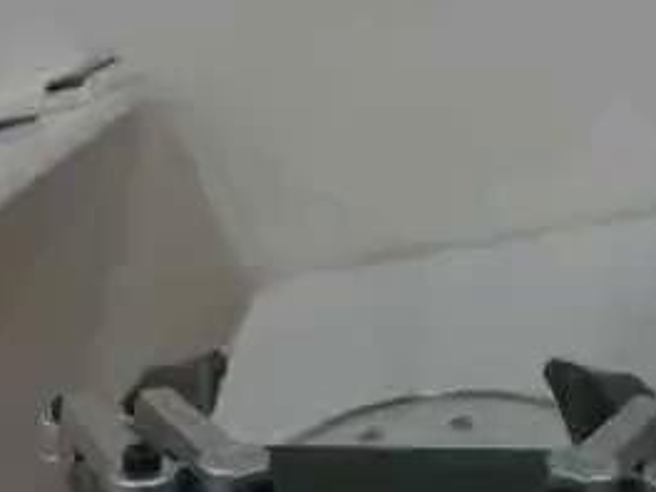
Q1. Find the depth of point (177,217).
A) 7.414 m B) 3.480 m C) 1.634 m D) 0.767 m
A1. D)

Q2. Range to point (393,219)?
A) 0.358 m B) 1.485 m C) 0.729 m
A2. C)

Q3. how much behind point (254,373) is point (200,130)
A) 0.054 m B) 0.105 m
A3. B)

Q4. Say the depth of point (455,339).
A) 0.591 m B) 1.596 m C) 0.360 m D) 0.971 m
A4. A)

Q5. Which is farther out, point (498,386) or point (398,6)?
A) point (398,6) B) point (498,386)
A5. A)

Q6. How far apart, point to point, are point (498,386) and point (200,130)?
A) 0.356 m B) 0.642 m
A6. A)

